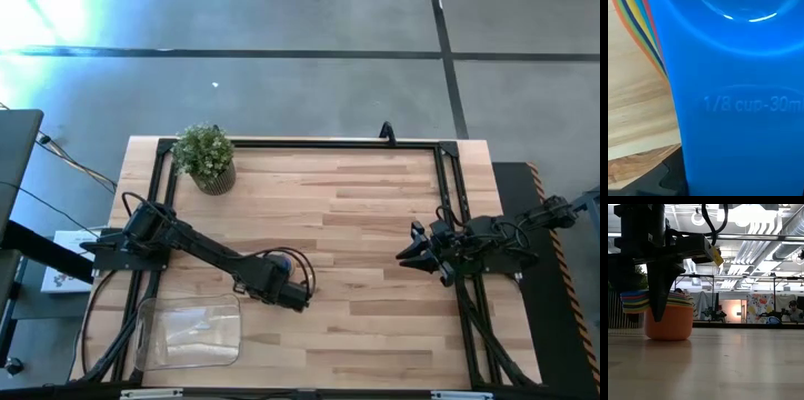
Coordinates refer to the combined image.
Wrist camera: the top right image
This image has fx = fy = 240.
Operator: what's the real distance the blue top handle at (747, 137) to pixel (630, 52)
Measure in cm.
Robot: Close to 9.3 centimetres.
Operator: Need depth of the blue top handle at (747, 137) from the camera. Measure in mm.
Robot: 60 millimetres or so.
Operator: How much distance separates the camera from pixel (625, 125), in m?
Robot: Estimated at 0.141 metres.
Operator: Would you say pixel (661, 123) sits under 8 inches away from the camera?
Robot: yes
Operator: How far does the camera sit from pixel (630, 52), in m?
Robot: Somewhere near 0.130 metres.
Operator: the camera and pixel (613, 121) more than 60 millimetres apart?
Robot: yes
